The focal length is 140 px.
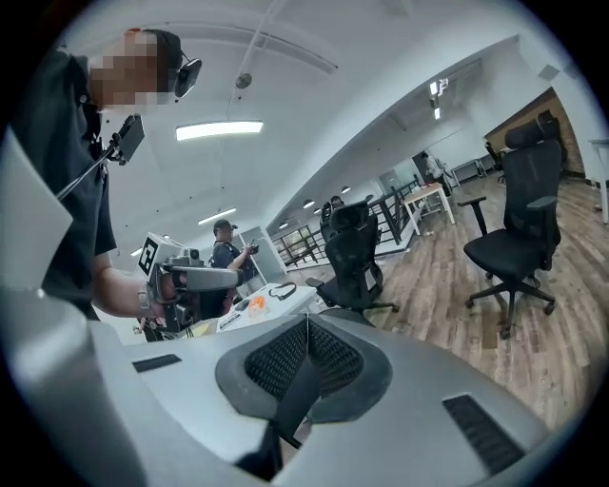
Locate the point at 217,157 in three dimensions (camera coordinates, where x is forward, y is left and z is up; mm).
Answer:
(2683, 2050, 1974)

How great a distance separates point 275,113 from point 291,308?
134.16 inches

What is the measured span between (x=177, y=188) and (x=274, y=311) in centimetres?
405.1

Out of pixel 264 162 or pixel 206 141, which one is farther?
pixel 264 162

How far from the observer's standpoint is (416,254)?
193.7 centimetres

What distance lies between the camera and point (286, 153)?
334.5 centimetres

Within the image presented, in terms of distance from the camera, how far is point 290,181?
12.222 ft

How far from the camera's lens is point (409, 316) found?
1030mm

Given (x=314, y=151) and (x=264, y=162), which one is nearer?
(x=314, y=151)

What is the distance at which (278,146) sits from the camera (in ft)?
10.800

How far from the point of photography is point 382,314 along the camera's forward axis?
126.2 centimetres

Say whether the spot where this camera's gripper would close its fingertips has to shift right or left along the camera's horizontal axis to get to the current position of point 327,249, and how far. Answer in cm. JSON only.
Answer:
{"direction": "right", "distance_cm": 13.2}

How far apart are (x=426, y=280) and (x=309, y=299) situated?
142.2 centimetres

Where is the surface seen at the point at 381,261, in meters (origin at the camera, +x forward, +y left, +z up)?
(2.480, -1.368, -0.324)

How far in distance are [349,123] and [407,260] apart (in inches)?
96.46

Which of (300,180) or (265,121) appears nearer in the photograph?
(265,121)

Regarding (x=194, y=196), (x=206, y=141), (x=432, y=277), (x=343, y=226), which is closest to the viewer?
(x=343, y=226)

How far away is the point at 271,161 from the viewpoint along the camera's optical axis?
145.57 inches

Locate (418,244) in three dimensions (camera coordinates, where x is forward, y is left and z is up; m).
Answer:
(2.172, -1.961, -0.023)

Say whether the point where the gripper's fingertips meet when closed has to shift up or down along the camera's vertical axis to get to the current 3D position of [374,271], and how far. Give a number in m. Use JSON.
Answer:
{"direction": "down", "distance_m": 0.178}

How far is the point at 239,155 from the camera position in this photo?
3004mm

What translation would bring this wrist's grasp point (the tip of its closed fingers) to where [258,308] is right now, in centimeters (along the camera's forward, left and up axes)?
(74.8, 30.8, -36.7)

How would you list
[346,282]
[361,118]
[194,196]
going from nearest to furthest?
[346,282] < [361,118] < [194,196]

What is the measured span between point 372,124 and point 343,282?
2.459m

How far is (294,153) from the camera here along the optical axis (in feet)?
10.461

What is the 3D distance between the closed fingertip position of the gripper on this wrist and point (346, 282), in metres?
1.015

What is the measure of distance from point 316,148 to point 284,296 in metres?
3.003
